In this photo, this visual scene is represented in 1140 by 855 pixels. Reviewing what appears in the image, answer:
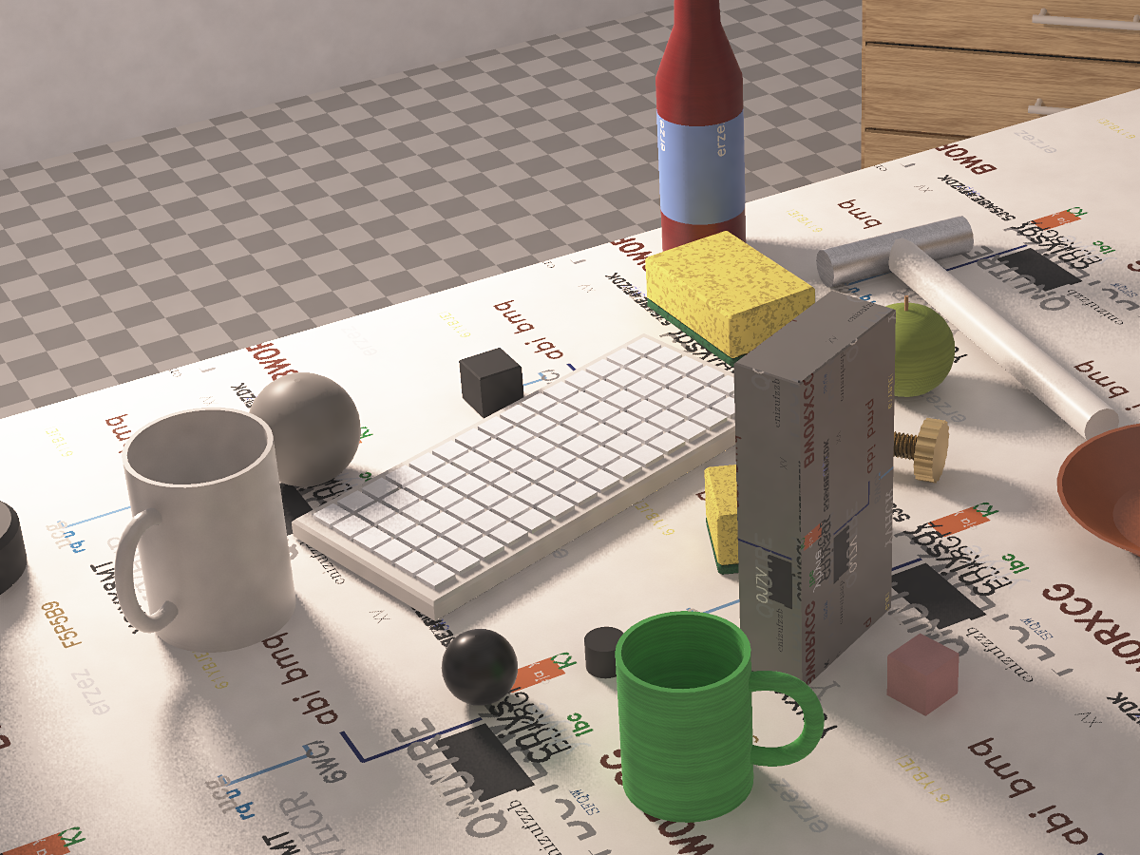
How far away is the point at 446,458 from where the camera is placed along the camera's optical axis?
4.969 ft

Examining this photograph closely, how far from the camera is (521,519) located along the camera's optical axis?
145.2 cm

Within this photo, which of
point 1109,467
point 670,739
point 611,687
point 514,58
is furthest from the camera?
point 514,58

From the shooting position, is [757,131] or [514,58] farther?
[514,58]

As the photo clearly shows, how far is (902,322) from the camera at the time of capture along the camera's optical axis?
1.55 metres

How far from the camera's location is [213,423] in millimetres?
1399

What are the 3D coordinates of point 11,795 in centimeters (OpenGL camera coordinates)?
(-29.3, -19.3, -128.7)

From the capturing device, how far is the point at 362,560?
1.43 metres

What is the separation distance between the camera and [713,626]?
1.25m

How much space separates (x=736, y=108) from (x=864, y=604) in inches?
18.01

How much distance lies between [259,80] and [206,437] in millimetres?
2640

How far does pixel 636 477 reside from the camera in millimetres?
1489

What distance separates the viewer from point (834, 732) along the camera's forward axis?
1.29 m

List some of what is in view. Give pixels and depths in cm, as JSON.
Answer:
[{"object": "block", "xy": [922, 674], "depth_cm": 128.8}, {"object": "sponge", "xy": [724, 294], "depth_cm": 162.9}]

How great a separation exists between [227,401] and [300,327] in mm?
1736

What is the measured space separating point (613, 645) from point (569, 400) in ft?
0.87

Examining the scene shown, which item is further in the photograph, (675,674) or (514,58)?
(514,58)

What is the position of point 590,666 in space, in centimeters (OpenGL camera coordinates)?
(1.1, -13.1, -134.4)
